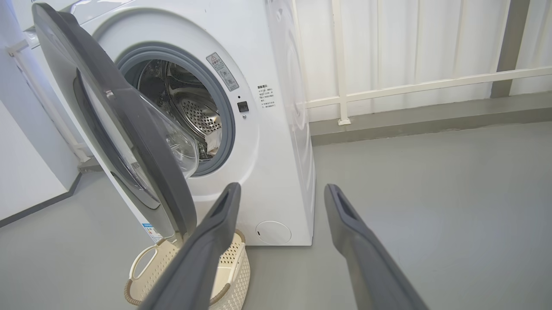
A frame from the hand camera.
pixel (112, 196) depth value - 1168 millimetres
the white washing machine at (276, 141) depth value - 456 millimetres
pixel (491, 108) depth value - 896 millimetres
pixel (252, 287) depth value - 534 millimetres
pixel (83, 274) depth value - 705 millimetres
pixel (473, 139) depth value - 856 millimetres
